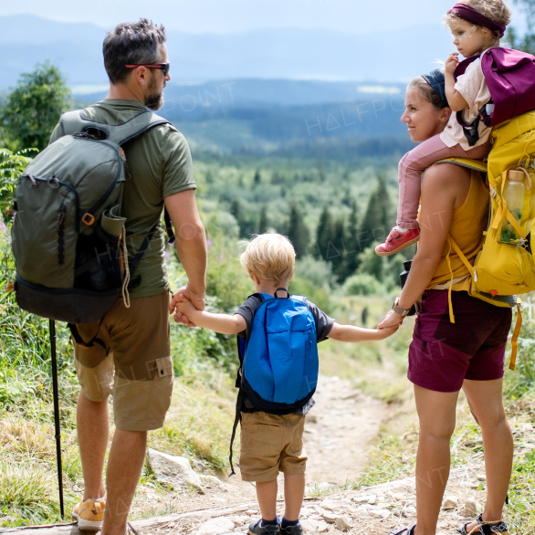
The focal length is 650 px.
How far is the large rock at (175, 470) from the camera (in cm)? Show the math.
Opposite edges: (147, 449), (204, 491)
Actual size ≈ 44.5 cm
Size in pixels = √((204 - 147)² + (491 - 449)²) = 71 px
Distance = focal length × actual size / size in pixels = 650 × 44.5 / 71 = 407.4 cm
